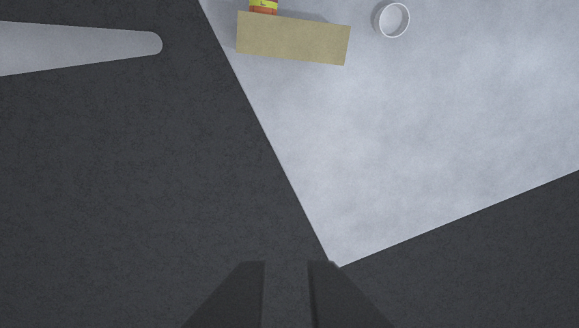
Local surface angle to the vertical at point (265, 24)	90°
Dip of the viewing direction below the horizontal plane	66°
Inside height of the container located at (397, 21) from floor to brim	0.7 inches
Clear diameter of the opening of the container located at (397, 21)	1.6 inches
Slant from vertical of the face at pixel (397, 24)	89°
